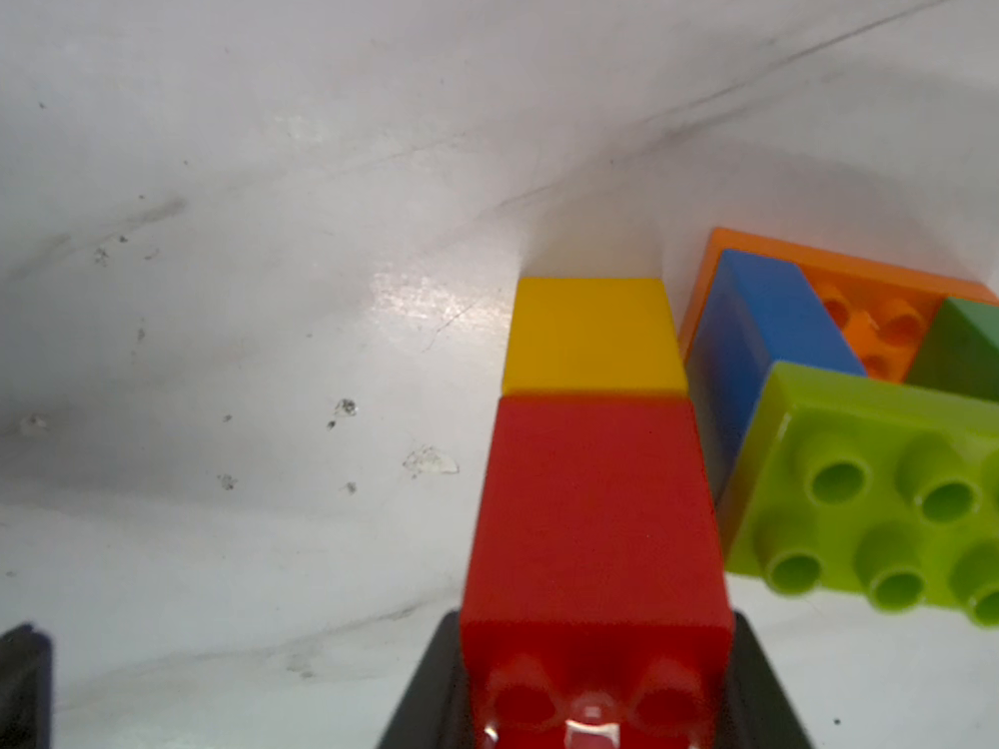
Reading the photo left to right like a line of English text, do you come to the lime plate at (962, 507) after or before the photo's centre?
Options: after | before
after

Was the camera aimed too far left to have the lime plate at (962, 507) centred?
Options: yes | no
yes

